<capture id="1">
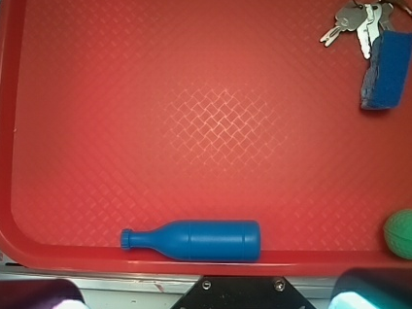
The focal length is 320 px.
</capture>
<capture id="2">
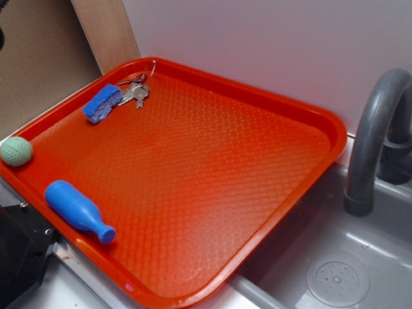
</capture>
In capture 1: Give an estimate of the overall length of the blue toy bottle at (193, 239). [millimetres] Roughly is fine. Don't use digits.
One hundred seventeen millimetres.
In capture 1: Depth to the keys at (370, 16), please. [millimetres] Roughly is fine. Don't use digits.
Two hundred eighty-four millimetres.
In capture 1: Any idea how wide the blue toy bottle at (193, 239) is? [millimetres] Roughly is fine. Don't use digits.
Thirty-three millimetres.
